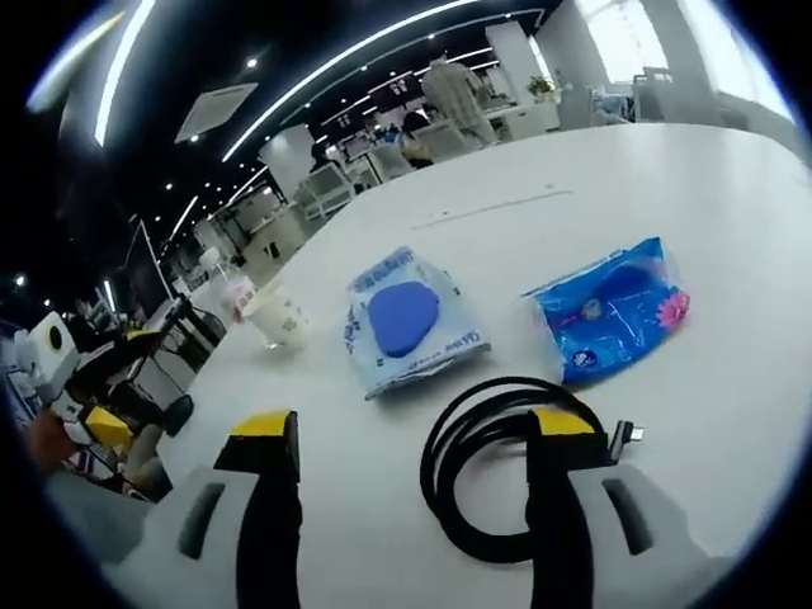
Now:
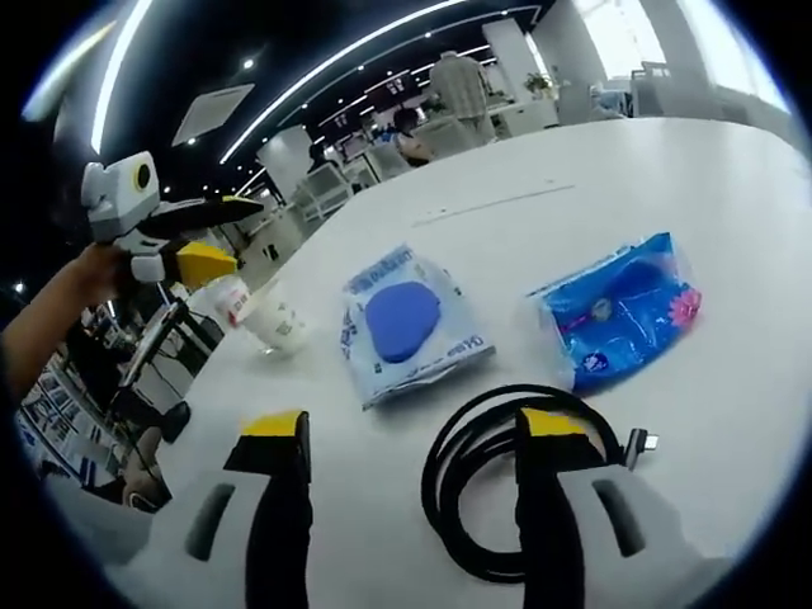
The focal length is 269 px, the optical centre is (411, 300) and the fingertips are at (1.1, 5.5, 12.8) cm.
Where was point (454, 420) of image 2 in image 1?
[451, 409]
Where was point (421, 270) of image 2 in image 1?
[422, 271]
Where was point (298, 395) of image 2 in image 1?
[302, 388]
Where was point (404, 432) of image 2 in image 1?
[403, 420]
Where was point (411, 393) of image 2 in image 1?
[411, 385]
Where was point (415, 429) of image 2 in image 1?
[414, 418]
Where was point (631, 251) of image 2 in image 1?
[622, 255]
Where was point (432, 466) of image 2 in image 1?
[430, 452]
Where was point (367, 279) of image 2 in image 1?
[370, 278]
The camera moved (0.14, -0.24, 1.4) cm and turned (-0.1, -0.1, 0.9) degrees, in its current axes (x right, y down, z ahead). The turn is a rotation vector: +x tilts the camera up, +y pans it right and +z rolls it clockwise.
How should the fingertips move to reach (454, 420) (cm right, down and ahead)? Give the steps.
Same point in image 1: (451, 409)
Lens distortion: too large to triangulate
Depth by eye ≈ 15.2 cm
Right of the camera ≈ 2.7 cm
Down from the camera ≈ 7.4 cm
Offset = (right, down, depth) - fingertips = (2.7, 7.4, 15.2) - (1.1, 5.5, 12.8) = (1.6, 1.9, 2.4) cm
Is that point where the fingertips would close? no
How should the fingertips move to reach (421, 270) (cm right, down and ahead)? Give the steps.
Same point in image 1: (422, 271)
Lens distortion: small
Corrected for the turn = (422, 271) rotated by (0.1, 0.1, -0.9) degrees = (422, 270)
Shift in x = 422 - 421 = 1 px, too small to triangulate
Depth by eye ≈ 30.8 cm
Right of the camera = (x - centre x) · depth / focal length = (421 - 411) · 30.8 / 269 = 1.1 cm
Down from the camera = (y - centre y) · depth / focal length = (270 - 300) · 30.8 / 269 = -3.4 cm
Offset = (right, down, depth) - fingertips = (1.1, -3.4, 30.8) - (1.1, 5.5, 12.8) = (0.0, -8.9, 18.0) cm
Is that point where the fingertips would close? no
